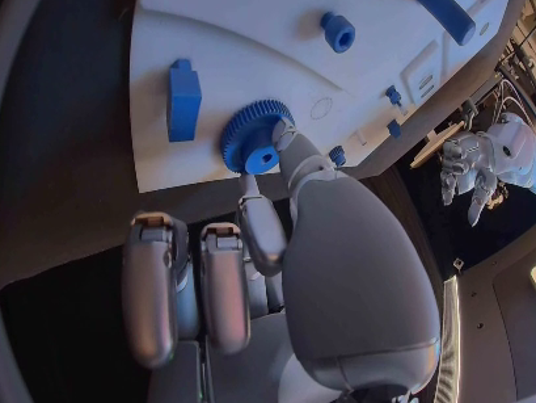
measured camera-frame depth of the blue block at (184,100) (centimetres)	5.5
